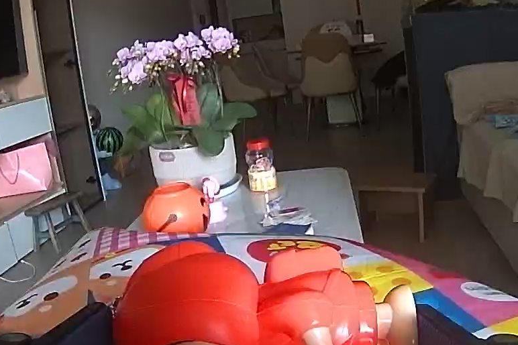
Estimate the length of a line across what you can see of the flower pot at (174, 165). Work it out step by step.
Physical size ≈ 24.2 cm
Edge pixels: (153, 171), (236, 157)
Size in the image = sqrt((236 - 153)^2 + (171 - 157)^2) = 84 px
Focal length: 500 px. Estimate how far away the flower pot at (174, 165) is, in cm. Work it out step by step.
Depth = focal length * physical size / size in the image = 500 * 24.2 / 84 = 144.0 cm
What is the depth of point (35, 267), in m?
2.115
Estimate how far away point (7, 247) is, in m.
2.112
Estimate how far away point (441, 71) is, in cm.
209.5
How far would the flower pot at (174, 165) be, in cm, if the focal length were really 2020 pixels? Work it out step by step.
Depth = focal length * physical size / size in the image = 2020 * 24.2 / 84 = 582.0 cm
